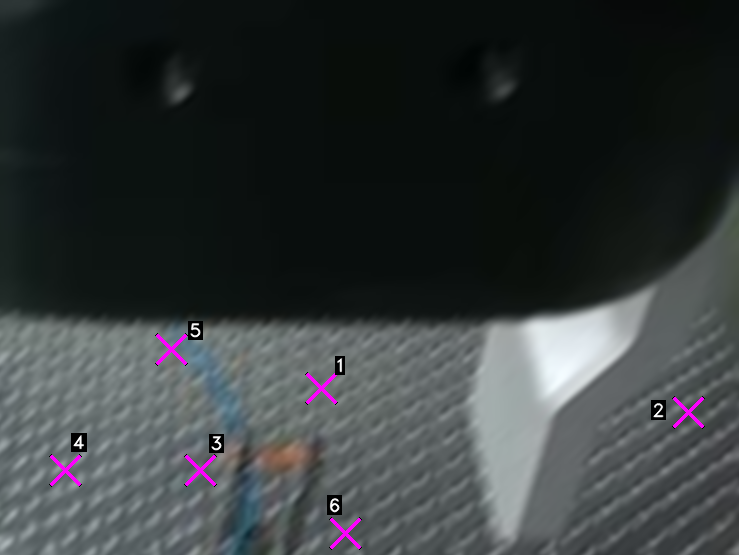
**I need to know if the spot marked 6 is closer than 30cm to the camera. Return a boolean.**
False

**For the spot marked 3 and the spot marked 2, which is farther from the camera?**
spot marked 2

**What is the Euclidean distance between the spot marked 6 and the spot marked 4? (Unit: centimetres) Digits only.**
14.3

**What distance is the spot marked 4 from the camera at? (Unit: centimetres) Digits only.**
71.6

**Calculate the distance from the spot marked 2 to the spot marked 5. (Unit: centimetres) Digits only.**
29.9

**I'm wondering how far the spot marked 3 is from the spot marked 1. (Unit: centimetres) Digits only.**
10.8

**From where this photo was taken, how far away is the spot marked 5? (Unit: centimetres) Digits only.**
82.2

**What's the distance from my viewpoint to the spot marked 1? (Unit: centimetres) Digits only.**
82.4

